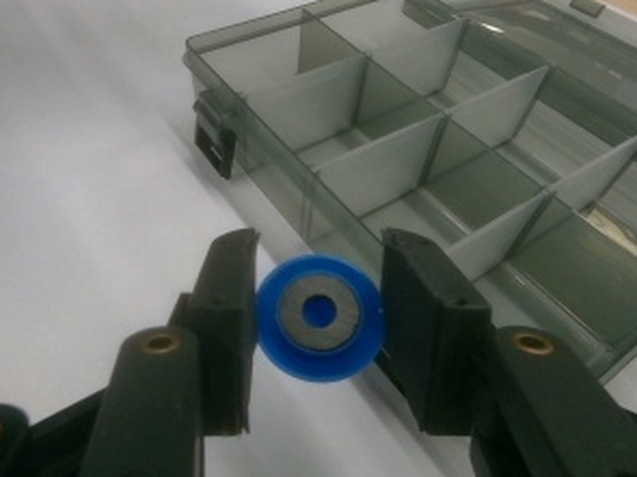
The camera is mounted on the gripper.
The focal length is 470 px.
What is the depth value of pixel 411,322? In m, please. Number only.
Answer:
0.079
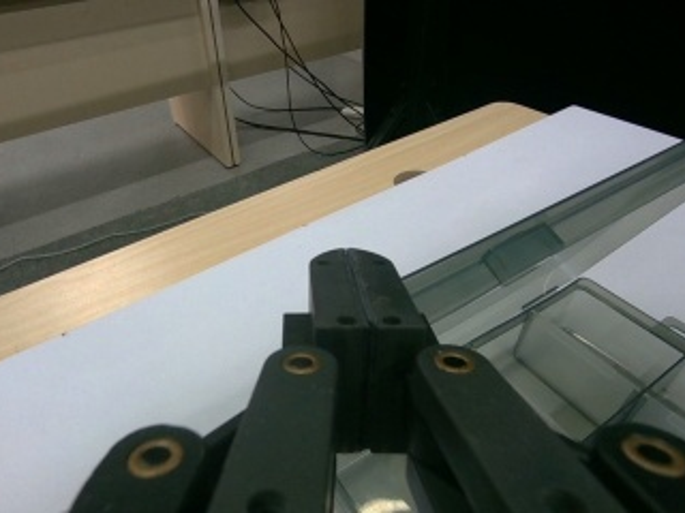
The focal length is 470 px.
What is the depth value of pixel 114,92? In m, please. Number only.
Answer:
1.368
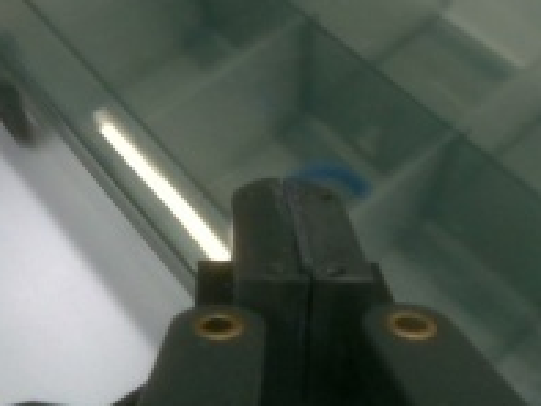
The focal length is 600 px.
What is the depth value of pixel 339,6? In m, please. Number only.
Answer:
0.160
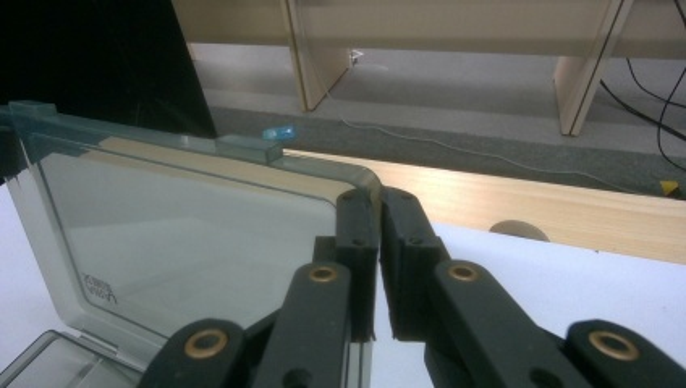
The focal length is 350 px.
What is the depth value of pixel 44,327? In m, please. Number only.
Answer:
0.256
